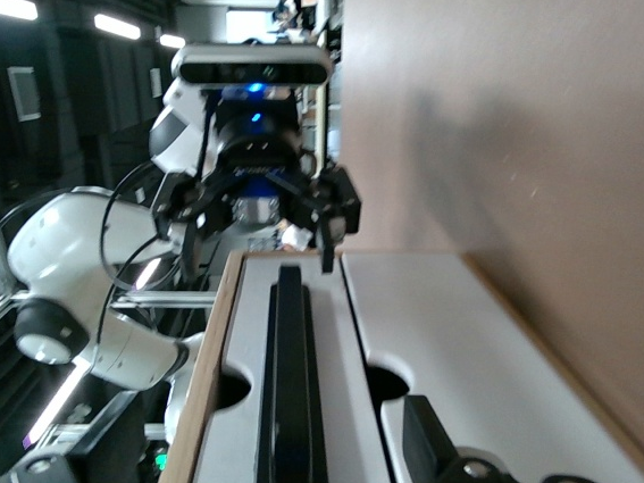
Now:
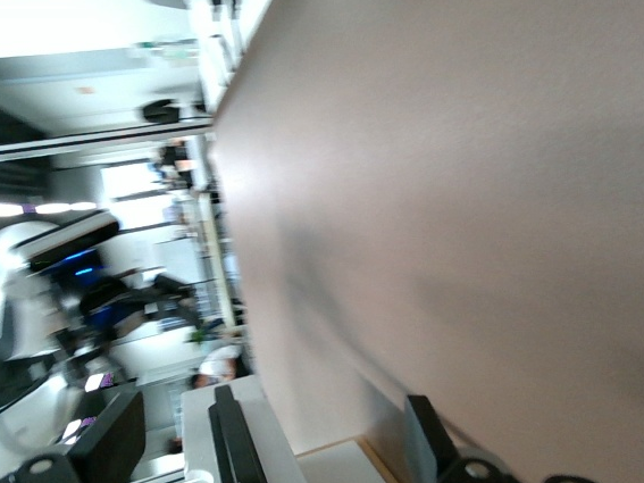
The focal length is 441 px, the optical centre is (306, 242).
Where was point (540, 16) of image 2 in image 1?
out of view
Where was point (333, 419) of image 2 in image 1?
[425, 245]
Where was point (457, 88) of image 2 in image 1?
out of view
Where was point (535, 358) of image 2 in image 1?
out of view
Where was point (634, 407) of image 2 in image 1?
out of view
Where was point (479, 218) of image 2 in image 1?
out of view
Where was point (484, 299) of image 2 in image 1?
out of view
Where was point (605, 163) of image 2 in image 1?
out of view
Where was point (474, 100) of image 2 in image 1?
out of view
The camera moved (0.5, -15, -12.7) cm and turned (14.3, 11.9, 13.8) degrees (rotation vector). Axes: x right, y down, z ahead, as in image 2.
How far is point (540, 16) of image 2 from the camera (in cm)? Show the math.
Same point in image 1: out of view, so can't triangulate
Estimated depth ≈ 17.8 cm
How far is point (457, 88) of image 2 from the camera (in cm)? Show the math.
Same point in image 1: out of view, so can't triangulate
Estimated depth ≈ 23.6 cm
